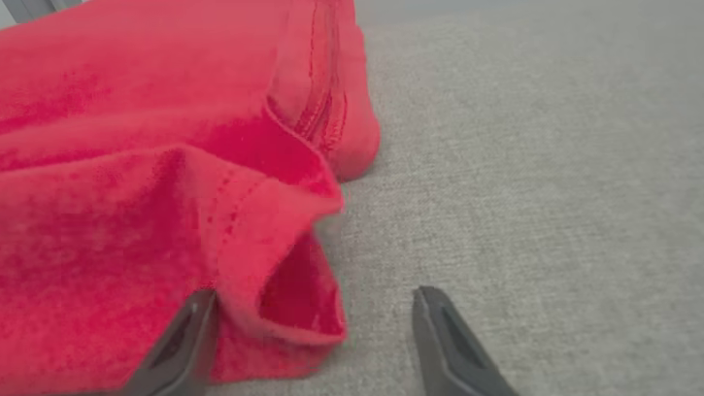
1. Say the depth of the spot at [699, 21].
Roughly 244 mm from the viewpoint.
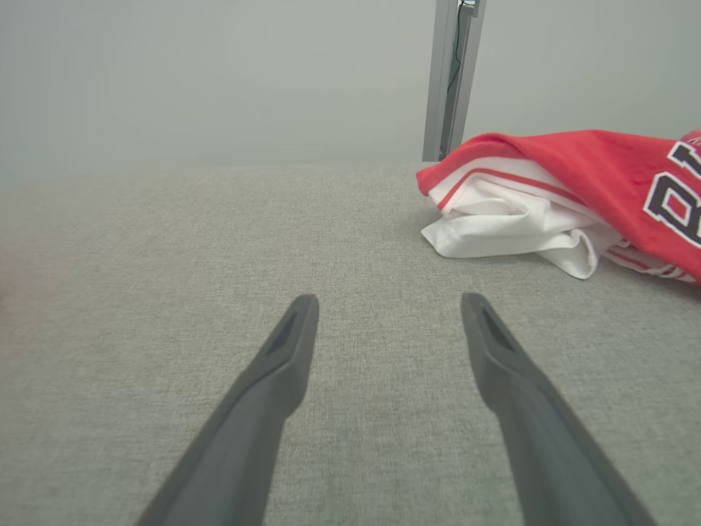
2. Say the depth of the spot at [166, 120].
Roughly 628 mm from the viewpoint.
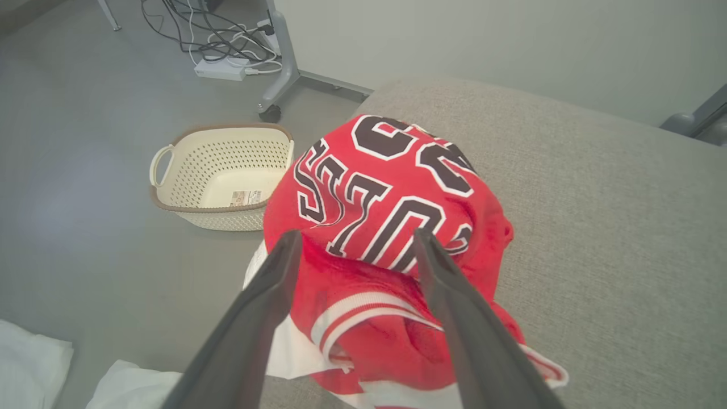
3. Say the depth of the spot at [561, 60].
Roughly 535 mm from the viewpoint.
